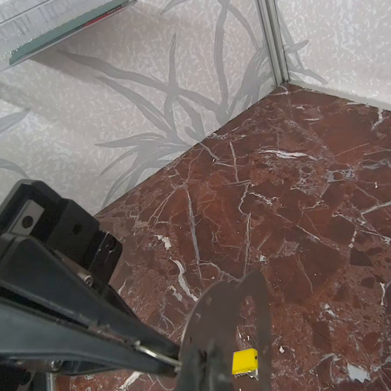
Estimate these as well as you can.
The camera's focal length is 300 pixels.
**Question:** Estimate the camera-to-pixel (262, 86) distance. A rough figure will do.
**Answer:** 83 cm

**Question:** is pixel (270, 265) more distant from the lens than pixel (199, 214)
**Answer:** No

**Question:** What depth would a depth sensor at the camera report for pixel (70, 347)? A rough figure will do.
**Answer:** 11 cm

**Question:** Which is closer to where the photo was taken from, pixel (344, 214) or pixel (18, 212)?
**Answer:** Pixel (18, 212)

